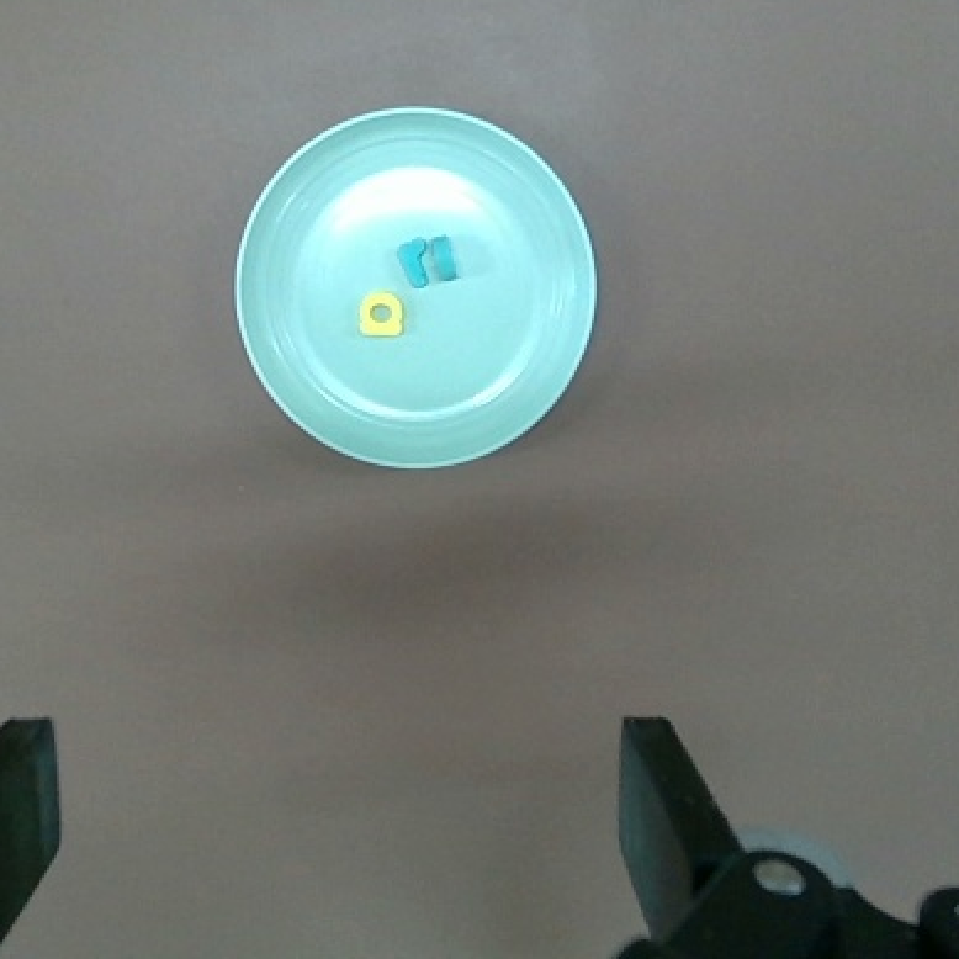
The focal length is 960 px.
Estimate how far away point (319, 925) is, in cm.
61.7
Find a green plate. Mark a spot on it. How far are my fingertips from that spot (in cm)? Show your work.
Where the fingertips would meet: at (342, 739), depth ≈ 16.4 cm
Green plate: at (484, 353), depth ≈ 54.8 cm
Ahead = object depth - fingertip depth = 54.8 - 16.4 = 38.4 cm
Right of the fingertips ≈ 5.7 cm
Down from the fingertips ≈ -7.6 cm
Distance = √(ahead² + right² + down²) = √(38.4² + 5.7² + (-7.6)²) = 39.6 cm
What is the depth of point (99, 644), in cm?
59.1
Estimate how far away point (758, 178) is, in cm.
53.4
